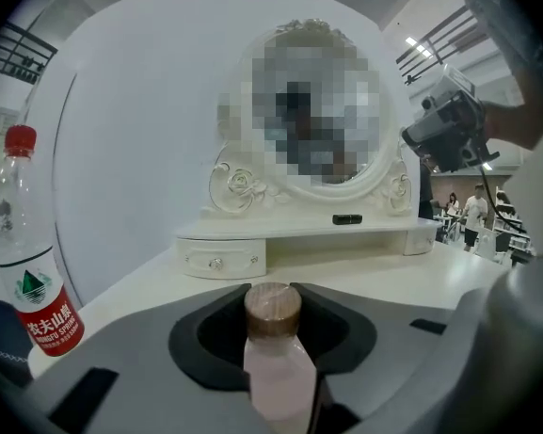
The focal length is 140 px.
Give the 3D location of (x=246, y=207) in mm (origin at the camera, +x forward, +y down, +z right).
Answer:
(352, -24, -64)

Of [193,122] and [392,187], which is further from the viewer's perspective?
[392,187]

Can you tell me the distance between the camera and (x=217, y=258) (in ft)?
0.773

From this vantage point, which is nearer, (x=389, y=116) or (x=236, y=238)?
(x=236, y=238)

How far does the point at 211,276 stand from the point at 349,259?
0.295 metres

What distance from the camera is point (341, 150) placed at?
37.0 cm

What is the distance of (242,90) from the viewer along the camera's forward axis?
11.83 inches

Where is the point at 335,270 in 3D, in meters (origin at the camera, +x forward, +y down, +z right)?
(0.264, 0.109, 0.129)

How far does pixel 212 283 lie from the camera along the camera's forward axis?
221 mm

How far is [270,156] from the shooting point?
0.343 m

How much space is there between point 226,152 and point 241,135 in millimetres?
57

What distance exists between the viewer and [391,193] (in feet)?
1.231

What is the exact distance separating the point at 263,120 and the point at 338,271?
0.409 metres

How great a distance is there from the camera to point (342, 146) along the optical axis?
0.368 meters

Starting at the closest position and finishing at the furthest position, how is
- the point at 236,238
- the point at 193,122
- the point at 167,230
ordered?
the point at 236,238 < the point at 193,122 < the point at 167,230

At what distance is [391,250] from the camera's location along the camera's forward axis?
0.313 m

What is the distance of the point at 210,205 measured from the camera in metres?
0.346

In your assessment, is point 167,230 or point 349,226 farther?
point 167,230

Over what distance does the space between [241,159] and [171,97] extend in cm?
30.3

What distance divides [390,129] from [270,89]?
1.356ft

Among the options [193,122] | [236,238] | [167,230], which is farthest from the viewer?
[167,230]

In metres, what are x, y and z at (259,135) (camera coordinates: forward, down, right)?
(0.333, -0.210, -0.032)

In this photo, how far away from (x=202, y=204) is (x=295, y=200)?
0.797ft
